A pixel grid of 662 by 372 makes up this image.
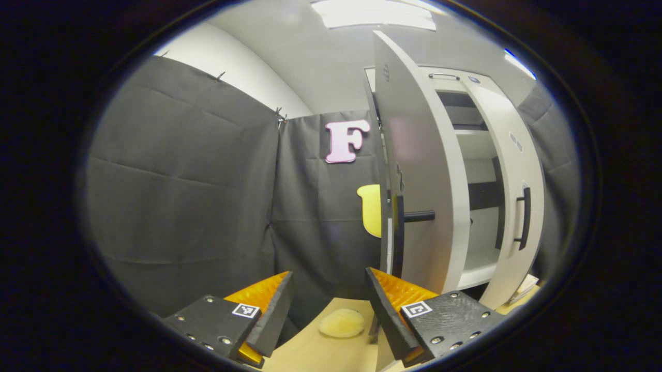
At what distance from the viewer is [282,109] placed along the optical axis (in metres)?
1.296

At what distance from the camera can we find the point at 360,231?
82.4 centimetres

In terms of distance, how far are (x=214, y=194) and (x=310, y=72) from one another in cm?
238.8

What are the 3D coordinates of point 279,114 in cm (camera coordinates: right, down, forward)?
(-43.9, -71.8, 123.4)

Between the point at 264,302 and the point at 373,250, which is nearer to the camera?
the point at 264,302

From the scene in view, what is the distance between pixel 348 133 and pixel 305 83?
1.977 metres

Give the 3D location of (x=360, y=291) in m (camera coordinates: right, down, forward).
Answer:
(0.168, 0.675, 0.768)

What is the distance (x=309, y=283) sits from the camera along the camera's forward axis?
82.6 cm

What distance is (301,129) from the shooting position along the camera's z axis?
1132mm

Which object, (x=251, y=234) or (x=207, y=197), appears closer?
(x=207, y=197)

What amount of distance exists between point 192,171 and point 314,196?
2.209 feet

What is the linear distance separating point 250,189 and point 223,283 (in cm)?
61.0

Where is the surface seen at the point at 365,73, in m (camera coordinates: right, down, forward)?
(0.118, -0.442, 0.423)

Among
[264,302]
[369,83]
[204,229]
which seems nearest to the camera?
[264,302]

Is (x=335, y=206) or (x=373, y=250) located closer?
(x=373, y=250)

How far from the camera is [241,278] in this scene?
25.45 inches

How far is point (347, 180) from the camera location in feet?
3.012

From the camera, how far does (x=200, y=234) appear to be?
0.537 metres

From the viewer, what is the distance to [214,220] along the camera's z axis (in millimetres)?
627

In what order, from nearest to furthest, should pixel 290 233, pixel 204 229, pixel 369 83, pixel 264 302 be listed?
1. pixel 264 302
2. pixel 369 83
3. pixel 204 229
4. pixel 290 233

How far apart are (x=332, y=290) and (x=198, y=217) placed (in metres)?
0.844

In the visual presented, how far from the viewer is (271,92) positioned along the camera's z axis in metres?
1.793

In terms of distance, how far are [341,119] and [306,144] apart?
331 millimetres
